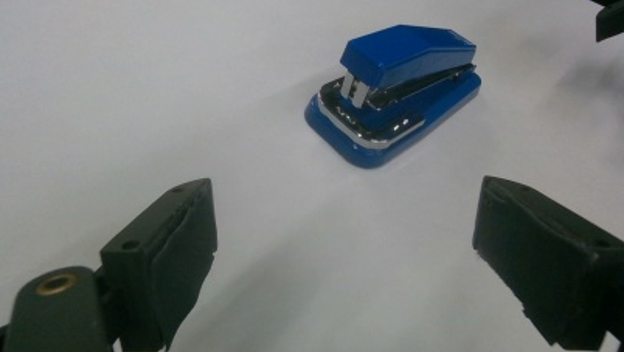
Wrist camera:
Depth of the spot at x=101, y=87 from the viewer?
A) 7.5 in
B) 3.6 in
A
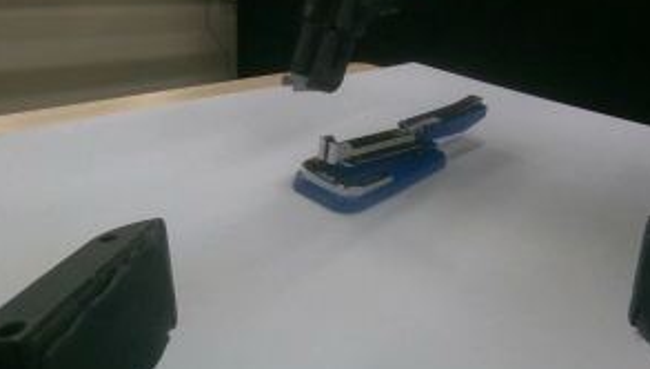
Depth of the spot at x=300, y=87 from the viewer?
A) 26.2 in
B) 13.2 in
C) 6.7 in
B
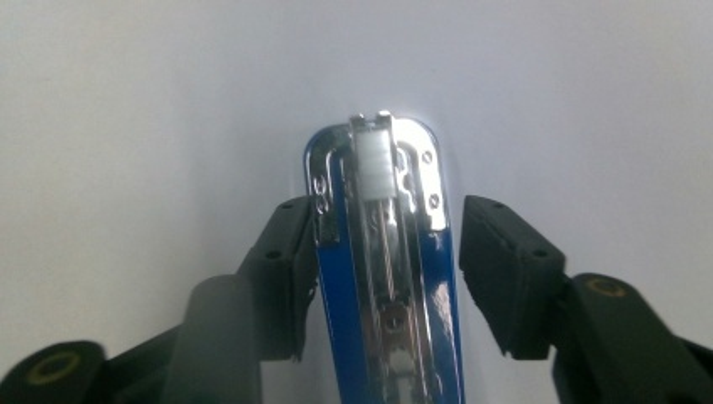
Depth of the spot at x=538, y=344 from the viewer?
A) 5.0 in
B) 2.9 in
B
